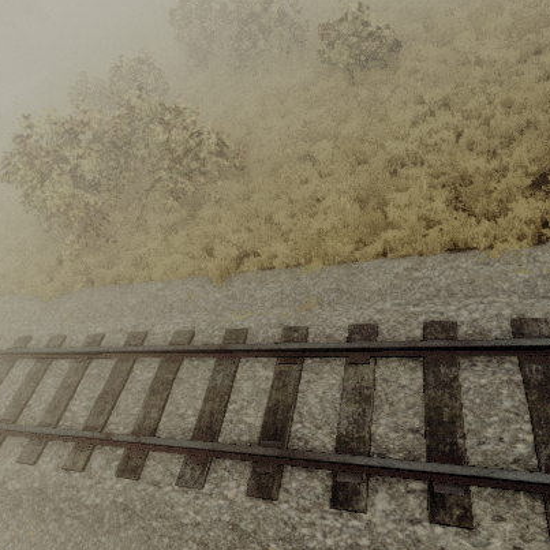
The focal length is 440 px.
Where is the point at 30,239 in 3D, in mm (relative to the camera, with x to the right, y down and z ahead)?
(-7494, -1092, 12959)

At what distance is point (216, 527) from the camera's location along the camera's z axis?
17.3ft

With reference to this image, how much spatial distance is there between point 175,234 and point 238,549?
23.7 feet

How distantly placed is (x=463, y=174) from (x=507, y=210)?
1.26 meters

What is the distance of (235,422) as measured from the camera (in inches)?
240

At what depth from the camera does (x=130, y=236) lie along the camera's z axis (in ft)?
37.2

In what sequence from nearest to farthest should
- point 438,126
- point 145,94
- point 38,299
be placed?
point 438,126, point 38,299, point 145,94

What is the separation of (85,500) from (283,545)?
3.02 meters

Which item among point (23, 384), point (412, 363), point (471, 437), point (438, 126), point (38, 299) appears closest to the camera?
point (471, 437)

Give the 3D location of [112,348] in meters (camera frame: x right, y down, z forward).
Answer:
(-2.91, 1.31, 7.67)

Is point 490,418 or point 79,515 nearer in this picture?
point 490,418

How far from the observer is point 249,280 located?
8.31 m

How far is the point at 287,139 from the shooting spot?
1163 cm

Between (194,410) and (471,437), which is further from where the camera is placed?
(194,410)

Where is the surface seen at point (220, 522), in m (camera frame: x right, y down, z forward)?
(-0.67, 2.97, 5.28)

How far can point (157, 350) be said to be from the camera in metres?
7.26

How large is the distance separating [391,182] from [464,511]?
6.07 metres

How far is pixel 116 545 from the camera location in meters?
5.62

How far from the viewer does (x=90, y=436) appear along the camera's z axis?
6.49 m

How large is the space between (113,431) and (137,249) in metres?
5.39

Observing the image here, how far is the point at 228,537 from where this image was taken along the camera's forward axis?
17.0 feet
